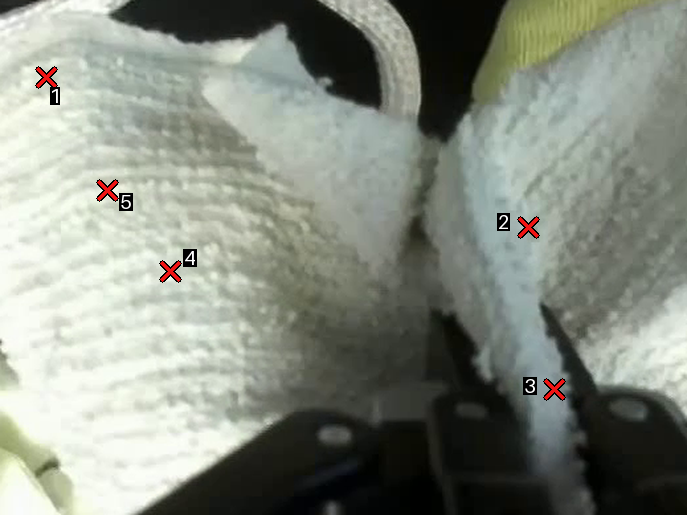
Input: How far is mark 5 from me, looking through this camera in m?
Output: 0.175
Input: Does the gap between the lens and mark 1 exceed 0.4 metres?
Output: Nope.
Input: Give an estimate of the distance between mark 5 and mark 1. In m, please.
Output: 0.025
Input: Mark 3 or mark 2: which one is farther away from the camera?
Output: mark 2
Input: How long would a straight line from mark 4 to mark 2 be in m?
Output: 0.063
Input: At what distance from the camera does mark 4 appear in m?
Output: 0.172
